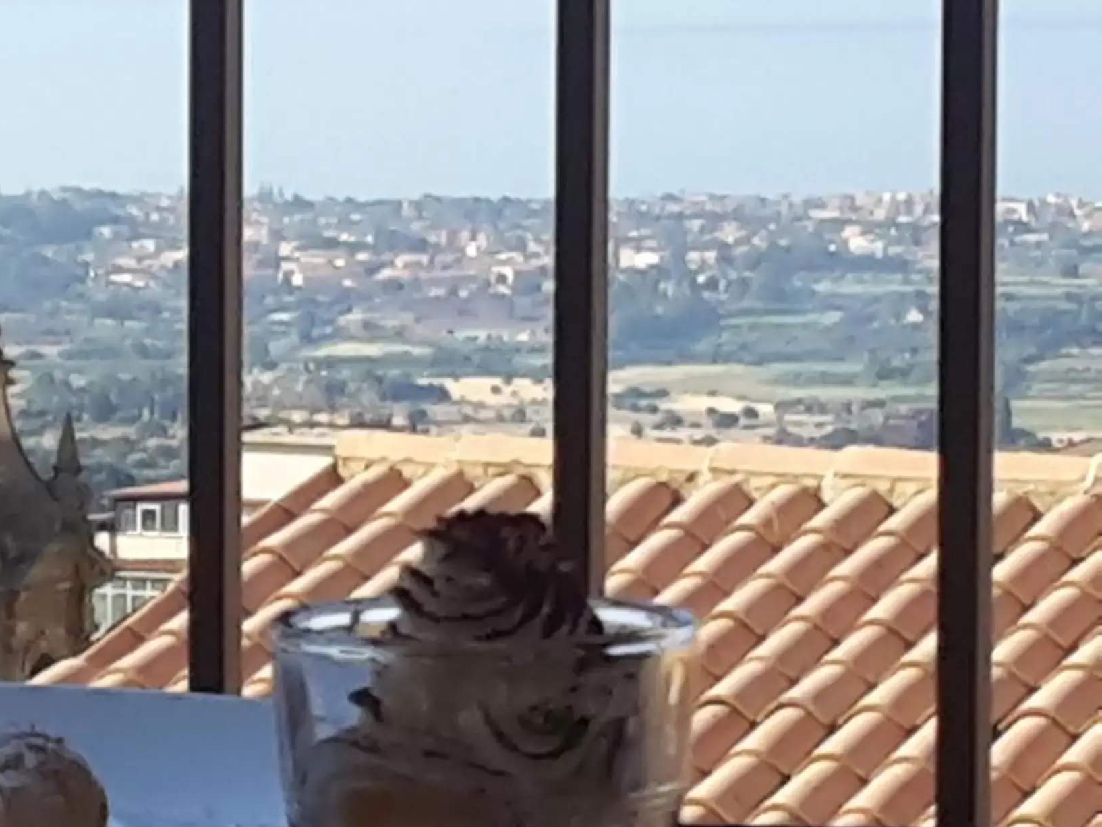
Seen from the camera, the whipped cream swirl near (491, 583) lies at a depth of 770mm.
